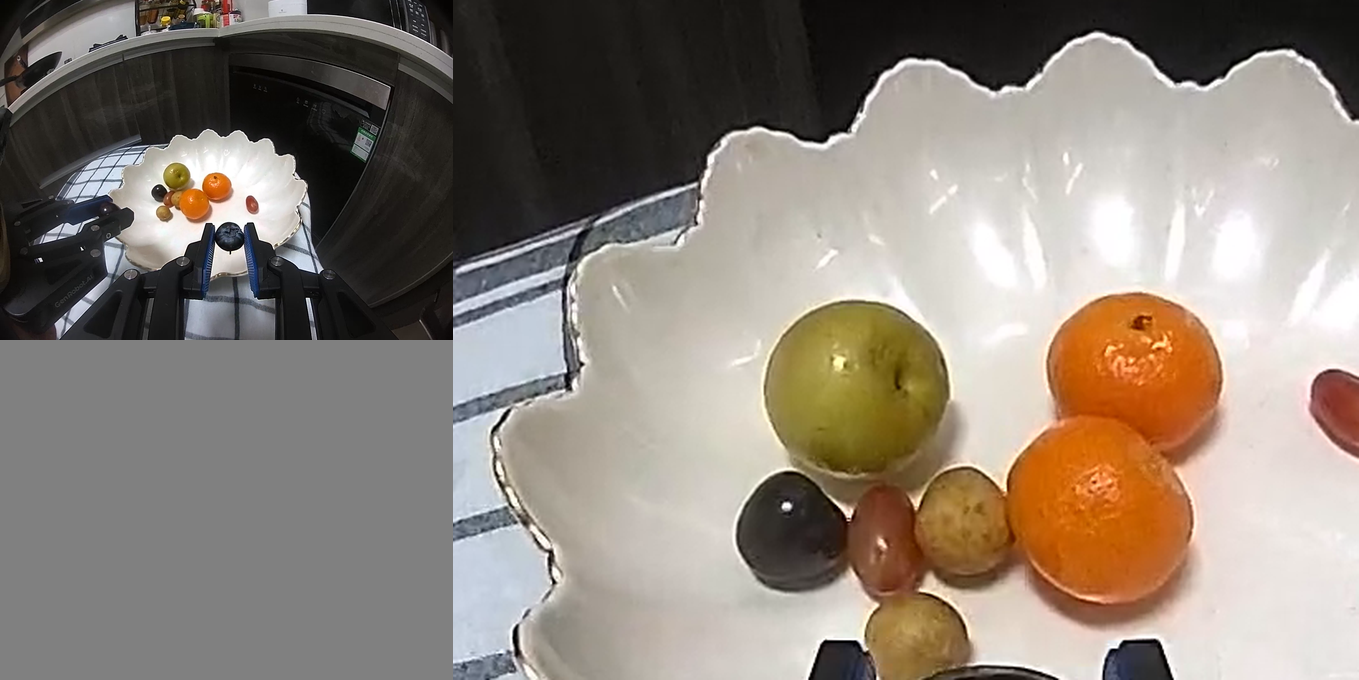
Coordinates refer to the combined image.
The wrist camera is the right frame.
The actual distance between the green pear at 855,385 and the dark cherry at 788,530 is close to 0.040 meters.
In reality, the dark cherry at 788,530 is 0.029 meters wide.
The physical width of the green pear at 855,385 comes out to 0.049 meters.
